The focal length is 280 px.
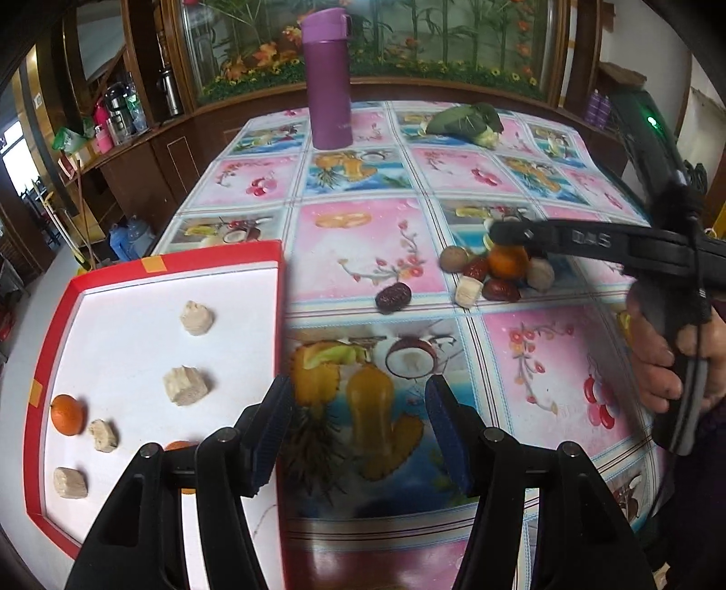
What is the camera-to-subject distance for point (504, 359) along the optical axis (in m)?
0.172

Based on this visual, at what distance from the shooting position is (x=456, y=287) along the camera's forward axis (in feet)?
0.691

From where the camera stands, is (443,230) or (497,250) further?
(443,230)

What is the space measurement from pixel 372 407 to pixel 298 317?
0.084 m

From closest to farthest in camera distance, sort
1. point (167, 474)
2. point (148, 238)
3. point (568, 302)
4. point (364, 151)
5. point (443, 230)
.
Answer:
point (167, 474) → point (568, 302) → point (443, 230) → point (364, 151) → point (148, 238)

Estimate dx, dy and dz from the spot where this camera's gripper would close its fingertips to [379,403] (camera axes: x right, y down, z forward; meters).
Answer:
(0.012, 0.023, 0.031)

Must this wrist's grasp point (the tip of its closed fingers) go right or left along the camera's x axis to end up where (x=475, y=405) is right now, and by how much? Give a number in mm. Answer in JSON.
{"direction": "right", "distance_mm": 72}

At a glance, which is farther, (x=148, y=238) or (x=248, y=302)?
(x=148, y=238)

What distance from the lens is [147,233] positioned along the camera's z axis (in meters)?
1.133

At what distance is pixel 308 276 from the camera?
0.733ft

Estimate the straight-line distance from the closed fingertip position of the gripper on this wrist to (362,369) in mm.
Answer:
45

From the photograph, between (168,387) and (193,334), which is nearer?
(168,387)

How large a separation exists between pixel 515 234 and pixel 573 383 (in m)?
0.117

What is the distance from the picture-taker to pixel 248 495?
0.203 ft

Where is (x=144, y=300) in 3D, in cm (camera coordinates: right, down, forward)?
(-19.5, -0.6, 19.7)

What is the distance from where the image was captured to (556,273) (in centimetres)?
21.7

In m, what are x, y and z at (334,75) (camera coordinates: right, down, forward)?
(-0.034, -0.310, 0.279)

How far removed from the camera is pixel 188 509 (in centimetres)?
11.1

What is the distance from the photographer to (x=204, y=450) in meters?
0.064

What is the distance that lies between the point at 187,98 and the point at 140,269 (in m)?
1.302

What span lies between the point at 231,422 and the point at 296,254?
0.150 metres

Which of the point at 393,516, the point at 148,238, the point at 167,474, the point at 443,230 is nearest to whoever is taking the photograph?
the point at 167,474

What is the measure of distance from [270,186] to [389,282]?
0.212m

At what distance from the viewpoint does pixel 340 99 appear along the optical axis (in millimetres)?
313

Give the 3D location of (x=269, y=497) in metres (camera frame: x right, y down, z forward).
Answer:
(-0.050, 0.105, 0.123)

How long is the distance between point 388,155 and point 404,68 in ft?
3.330

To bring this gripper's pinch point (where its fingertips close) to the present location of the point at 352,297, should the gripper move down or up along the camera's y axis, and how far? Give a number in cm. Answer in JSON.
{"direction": "up", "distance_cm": 4.2}
